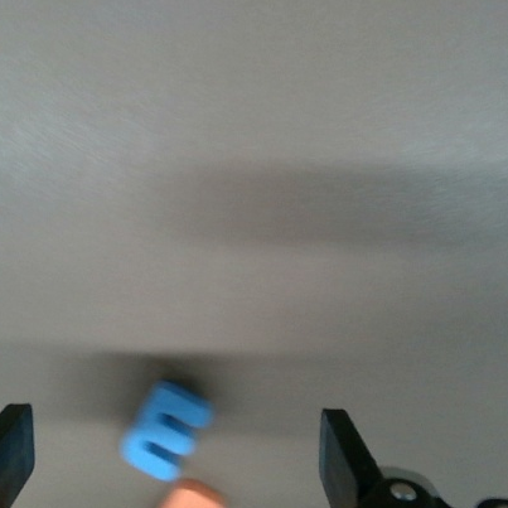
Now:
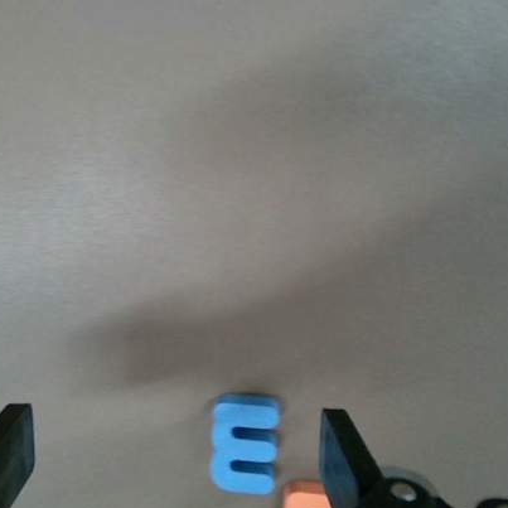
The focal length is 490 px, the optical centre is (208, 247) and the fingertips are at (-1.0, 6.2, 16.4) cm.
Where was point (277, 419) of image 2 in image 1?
[205, 421]
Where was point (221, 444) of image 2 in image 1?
[144, 422]
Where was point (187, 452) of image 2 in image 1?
[110, 416]
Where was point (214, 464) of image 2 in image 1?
[131, 437]
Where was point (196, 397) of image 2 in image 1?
[140, 374]
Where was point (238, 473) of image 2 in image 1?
[147, 453]
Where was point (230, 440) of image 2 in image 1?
[154, 422]
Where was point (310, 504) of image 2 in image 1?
[194, 504]
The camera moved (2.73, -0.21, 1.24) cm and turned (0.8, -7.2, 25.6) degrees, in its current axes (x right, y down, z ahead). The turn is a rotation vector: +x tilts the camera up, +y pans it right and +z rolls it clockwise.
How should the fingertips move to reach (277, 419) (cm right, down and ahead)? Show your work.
Match in image 1: (205, 421)
Lens distortion: small
Without the rotation = (205, 421) rotated by (-0.8, 7.2, -25.6) degrees = (344, 402)
Shift in x = 344 - 277 = 67 px
Pixels from centre = 344 - 208 = 136 px
Depth = (focal length * move right - pixels from centre * move ahead) / shift = (490 * 2.73 - 136 * 1.24) / 67 = (1337.7 - 168.64) / 67 = 1169.06 / 67 = 17.4 cm
Right of the camera = (x - centre x) * depth / focal length = (277 - 208) * 17.4 / 490 = 2.5 cm
Down from the camera = (y - centre y) * depth / focal length = (419 - 247) * 17.4 / 490 = 6.1 cm
Offset = (right, down, depth) - fingertips = (2.5, 6.1, 17.4) - (-1.0, 6.2, 16.4) = (3.5, -0.1, 1.0) cm
If I closed now, would that point be between the fingertips? maybe
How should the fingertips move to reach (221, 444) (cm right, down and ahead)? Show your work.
Match in image 1: (144, 422)
Lens distortion: small
Without the rotation = (144, 422) rotated by (-0.8, 7.2, -25.6) degrees = (287, 427)
Shift in x = 287 - 221 = 66 px
Pixels from centre = 287 - 208 = 79 px
Depth = (focal length * move right - pixels from centre * move ahead) / shift = (490 * 2.73 - 79 * 1.24) / 66 = (1337.7 - 97.96) / 66 = 1239.74 / 66 = 18.8 cm
Right of the camera = (x - centre x) * depth / focal length = (221 - 208) * 18.8 / 490 = 0.5 cm
Down from the camera = (y - centre y) * depth / focal length = (444 - 247) * 18.8 / 490 = 7.6 cm
Offset = (right, down, depth) - fingertips = (0.5, 7.6, 18.8) - (-1.0, 6.2, 16.4) = (1.5, 1.4, 2.4) cm
If I closed now, would that point be between the fingertips? no
